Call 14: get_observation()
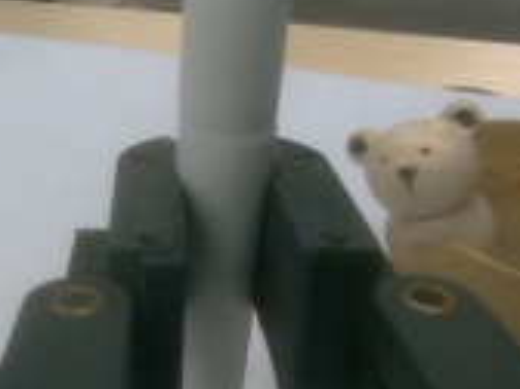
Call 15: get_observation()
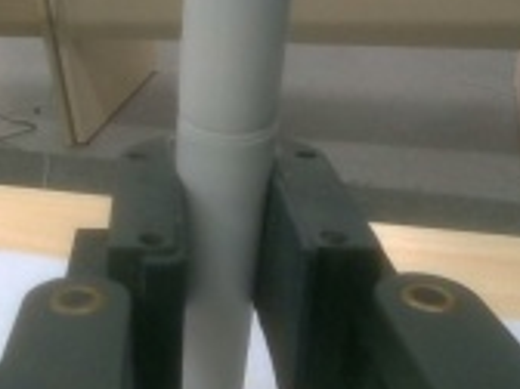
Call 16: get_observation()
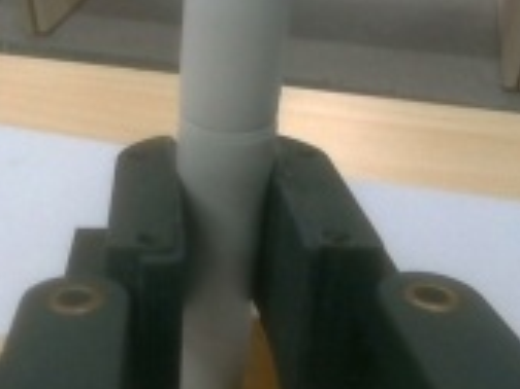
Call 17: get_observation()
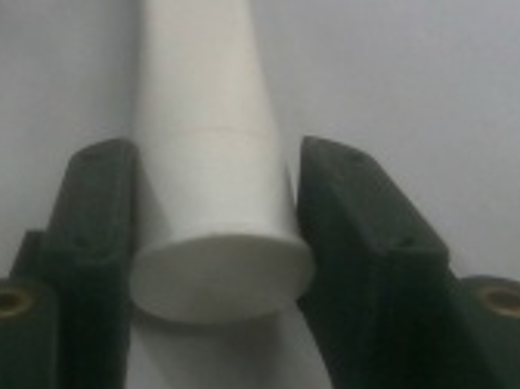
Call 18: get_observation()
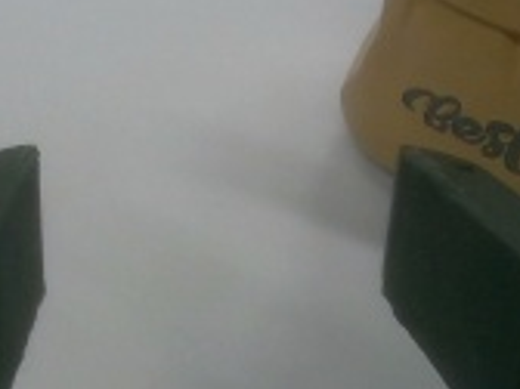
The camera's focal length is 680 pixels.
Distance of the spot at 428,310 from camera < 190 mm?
Yes
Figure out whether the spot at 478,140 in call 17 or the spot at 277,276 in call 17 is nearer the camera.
That's the spot at 277,276 in call 17.
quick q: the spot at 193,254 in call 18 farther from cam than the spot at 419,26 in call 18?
Yes
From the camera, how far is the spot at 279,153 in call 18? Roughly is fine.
It's roughly 201 mm from the lens.
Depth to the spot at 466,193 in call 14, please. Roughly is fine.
175 mm or so.
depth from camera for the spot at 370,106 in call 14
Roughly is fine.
It's roughly 372 mm from the lens.
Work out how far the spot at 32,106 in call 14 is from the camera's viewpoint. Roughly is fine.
Its depth is about 402 mm.
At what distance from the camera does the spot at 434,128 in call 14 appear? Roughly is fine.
Approximately 172 mm.
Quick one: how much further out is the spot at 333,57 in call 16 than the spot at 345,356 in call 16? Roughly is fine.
1589 mm more distance.
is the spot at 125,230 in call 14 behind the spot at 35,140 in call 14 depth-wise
No
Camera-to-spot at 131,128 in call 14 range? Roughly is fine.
The spot at 131,128 in call 14 sits about 375 mm away.
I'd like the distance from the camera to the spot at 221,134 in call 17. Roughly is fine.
Looks like 85 mm.
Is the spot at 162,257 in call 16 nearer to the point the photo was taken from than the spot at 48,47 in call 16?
Yes
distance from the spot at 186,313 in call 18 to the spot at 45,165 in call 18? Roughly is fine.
Estimated: 68 mm.
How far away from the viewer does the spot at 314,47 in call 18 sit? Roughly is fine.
Maybe 233 mm.
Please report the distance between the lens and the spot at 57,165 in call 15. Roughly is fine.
I'd say 1760 mm.
